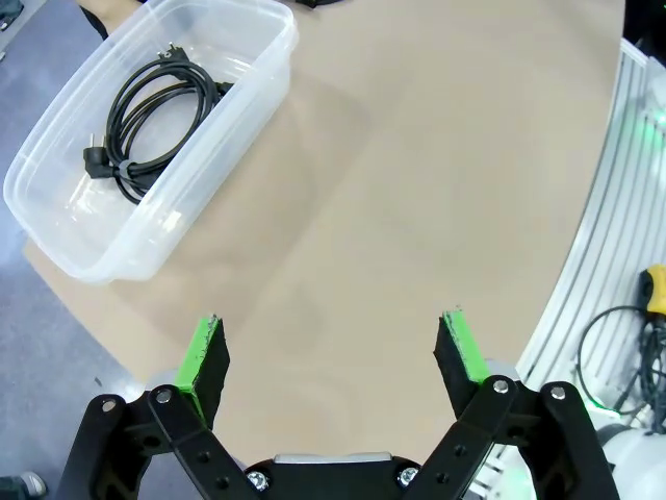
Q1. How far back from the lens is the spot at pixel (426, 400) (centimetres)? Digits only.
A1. 35.0

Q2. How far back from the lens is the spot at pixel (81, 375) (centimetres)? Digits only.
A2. 122.5

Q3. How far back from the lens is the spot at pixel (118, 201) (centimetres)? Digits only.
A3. 39.2

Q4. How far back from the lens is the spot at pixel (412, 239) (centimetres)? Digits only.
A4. 38.7

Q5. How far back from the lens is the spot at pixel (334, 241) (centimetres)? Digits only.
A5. 38.9

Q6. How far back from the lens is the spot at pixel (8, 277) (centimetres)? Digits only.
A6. 132.7

